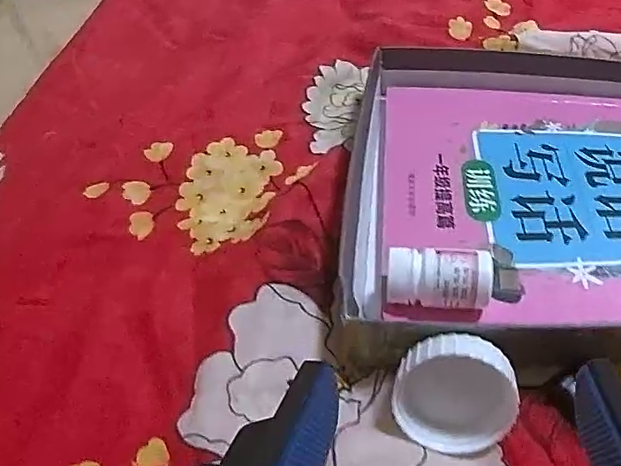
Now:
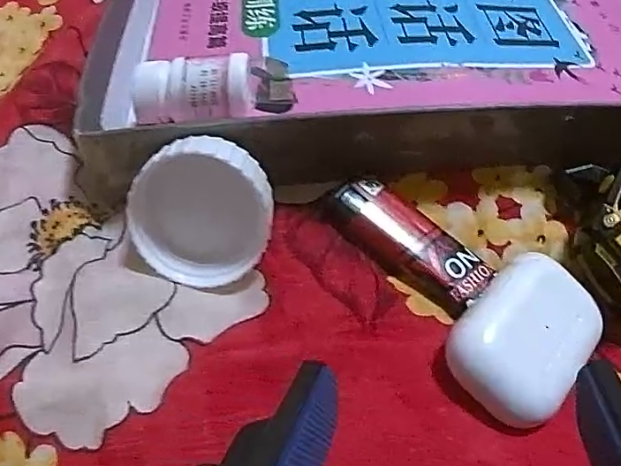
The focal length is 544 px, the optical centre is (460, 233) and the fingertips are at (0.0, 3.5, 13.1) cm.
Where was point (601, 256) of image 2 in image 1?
out of view
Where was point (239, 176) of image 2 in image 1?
[495, 372]
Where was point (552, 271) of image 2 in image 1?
out of view
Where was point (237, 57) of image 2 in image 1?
[483, 256]
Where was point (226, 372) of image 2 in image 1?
out of view
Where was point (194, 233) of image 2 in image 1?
[443, 407]
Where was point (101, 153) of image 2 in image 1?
[361, 331]
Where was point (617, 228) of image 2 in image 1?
out of view
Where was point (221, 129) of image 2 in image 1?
[480, 330]
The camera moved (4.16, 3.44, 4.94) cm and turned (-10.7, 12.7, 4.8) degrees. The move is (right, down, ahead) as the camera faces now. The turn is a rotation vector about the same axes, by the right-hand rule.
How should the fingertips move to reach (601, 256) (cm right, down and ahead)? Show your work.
Match in image 1: out of view, so can't triangulate
Depth ≈ 19.2 cm
Right of the camera ≈ 5.1 cm
Down from the camera ≈ 0.9 cm
From the fingertips = (right, down, depth) − fingertips = (5.1, 0.9, 19.2) − (0.0, 3.5, 13.1) = (5.1, -2.6, 6.1) cm
Between the fingers? no
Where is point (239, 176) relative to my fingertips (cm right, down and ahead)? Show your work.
Match in image 1: (495, 372)
Lens distortion: too large to triangulate
Depth ≈ 15.9 cm
Right of the camera ≈ -6.9 cm
Down from the camera ≈ -1.8 cm
From the fingertips = (right, down, depth) − fingertips = (-6.9, -1.8, 15.9) − (0.0, 3.5, 13.1) = (-6.9, -5.3, 2.8) cm
Between the fingers? no
